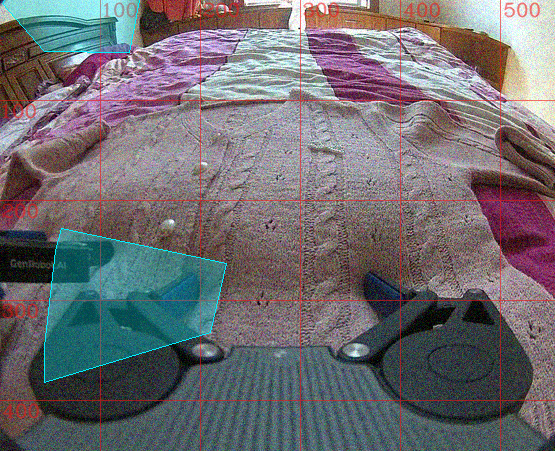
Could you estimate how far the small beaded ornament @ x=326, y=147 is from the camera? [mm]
237
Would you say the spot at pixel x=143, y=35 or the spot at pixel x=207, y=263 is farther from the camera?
spot at pixel x=143, y=35
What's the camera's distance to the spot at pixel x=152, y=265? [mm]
147
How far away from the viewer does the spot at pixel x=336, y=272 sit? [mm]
139
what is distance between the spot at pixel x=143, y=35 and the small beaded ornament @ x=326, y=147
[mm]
2653
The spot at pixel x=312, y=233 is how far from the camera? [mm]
156
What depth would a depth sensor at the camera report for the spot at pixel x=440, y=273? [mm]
124
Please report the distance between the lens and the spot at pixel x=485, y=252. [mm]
120
